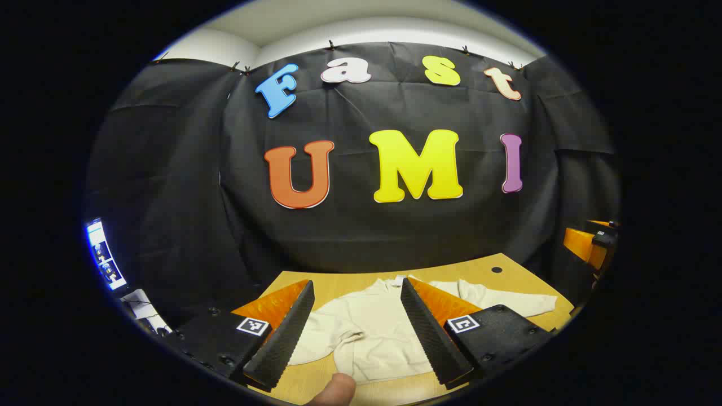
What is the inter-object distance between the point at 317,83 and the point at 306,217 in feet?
2.17

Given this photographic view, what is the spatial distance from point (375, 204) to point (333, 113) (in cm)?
43.7

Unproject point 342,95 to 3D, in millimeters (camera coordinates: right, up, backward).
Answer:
(-71, 505, -597)

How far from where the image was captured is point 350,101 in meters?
0.60

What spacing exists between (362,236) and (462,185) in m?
0.44

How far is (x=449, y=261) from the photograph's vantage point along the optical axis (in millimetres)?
659

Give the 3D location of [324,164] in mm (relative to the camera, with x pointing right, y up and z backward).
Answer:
(-132, 171, -642)

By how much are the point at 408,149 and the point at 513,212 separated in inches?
22.84

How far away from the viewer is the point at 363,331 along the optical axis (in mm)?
318

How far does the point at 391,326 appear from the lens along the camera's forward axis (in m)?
0.37

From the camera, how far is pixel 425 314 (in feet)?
0.27

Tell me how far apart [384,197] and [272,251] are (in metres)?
0.56

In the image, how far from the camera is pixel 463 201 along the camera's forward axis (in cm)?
60.3

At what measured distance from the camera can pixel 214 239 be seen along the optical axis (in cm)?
60.2

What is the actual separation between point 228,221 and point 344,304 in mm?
658

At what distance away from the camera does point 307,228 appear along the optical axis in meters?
0.67

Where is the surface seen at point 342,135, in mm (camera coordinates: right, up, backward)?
(-65, 296, -623)

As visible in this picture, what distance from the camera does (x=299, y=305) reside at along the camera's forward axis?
99 millimetres
